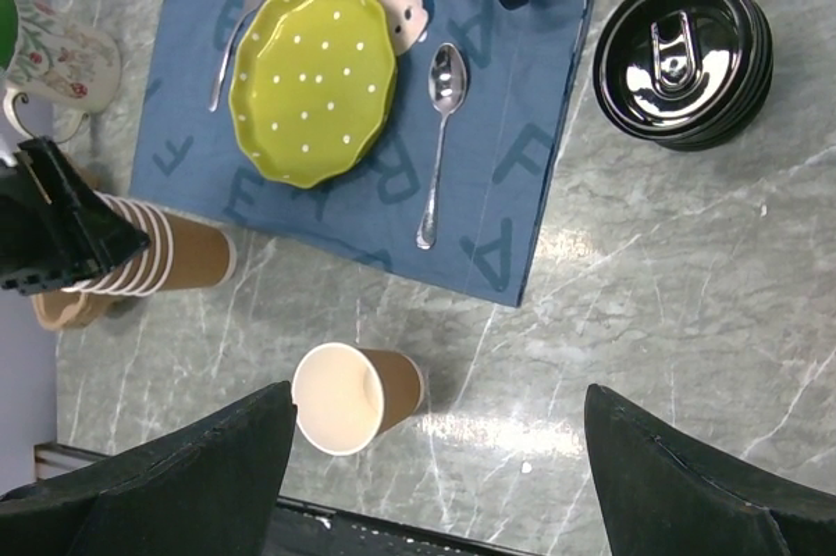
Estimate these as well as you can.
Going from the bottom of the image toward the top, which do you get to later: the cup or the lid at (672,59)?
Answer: the lid
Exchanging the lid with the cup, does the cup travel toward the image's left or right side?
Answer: right
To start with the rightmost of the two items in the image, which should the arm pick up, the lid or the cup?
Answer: the lid
